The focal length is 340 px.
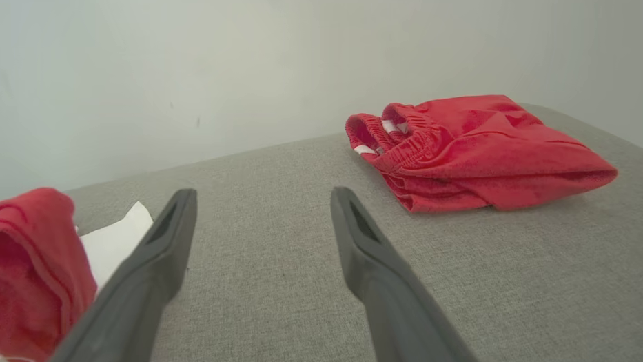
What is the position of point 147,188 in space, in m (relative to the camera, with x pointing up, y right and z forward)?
(-0.009, -0.185, 0.341)

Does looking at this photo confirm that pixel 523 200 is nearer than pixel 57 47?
Yes

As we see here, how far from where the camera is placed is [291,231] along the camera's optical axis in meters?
0.250

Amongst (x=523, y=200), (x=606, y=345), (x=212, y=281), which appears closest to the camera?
(x=606, y=345)

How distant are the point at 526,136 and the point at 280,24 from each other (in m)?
0.349

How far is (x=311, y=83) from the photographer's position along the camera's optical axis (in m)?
0.513

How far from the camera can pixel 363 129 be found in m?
0.323

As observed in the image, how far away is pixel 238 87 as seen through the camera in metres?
0.496

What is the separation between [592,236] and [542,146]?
0.061 metres

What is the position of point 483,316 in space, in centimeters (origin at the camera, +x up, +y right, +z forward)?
(-6.9, 8.1, 18.6)

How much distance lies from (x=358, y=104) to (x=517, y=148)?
1.099 feet

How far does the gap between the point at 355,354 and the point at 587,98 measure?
2.128 ft

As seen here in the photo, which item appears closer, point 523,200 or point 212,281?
point 212,281

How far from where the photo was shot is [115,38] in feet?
1.401

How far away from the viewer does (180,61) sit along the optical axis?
0.460m

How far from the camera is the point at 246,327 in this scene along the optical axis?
0.189 meters

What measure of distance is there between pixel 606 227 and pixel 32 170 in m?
0.700

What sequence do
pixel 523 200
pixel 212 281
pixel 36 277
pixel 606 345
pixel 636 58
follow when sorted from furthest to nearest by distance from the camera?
pixel 636 58
pixel 523 200
pixel 212 281
pixel 606 345
pixel 36 277

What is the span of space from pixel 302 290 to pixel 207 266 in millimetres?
69

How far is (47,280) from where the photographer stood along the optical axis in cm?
11.0

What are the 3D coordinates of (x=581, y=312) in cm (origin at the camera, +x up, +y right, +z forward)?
(-6.5, 12.7, 18.4)

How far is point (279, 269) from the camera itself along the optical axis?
220 millimetres
